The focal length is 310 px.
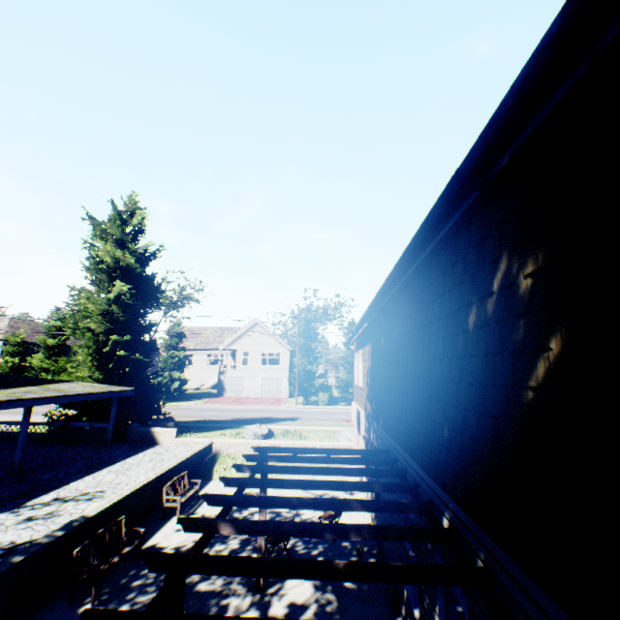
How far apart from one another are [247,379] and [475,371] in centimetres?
4337

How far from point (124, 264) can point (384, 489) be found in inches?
732

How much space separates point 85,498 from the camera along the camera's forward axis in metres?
9.89

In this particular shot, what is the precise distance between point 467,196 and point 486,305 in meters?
1.09

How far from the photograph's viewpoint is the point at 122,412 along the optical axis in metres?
17.9

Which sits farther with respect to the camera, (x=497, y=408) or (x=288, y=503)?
(x=288, y=503)

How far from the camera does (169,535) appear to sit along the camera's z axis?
31.8 feet

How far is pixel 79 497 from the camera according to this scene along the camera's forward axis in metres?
9.95

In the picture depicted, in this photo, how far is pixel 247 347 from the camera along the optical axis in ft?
148

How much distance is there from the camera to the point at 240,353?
4516 centimetres

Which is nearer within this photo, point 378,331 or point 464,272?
point 464,272

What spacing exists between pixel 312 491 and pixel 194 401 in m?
30.3

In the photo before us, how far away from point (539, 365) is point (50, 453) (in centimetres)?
2014

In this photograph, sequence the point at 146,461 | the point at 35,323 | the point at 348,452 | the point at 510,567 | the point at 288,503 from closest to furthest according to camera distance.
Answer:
the point at 510,567
the point at 288,503
the point at 348,452
the point at 146,461
the point at 35,323

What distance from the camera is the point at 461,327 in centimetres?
368

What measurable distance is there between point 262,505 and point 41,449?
57.9 feet

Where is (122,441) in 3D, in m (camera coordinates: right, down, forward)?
(-10.87, 7.61, 17.97)

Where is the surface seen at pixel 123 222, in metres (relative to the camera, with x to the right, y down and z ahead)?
(-11.49, -5.40, 19.09)

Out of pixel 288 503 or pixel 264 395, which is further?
pixel 264 395

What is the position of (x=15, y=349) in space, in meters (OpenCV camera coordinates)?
(-39.46, 5.25, 41.47)

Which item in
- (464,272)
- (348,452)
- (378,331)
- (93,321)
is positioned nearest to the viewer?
(464,272)

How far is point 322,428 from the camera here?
2223 centimetres

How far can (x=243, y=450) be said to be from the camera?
16.9m
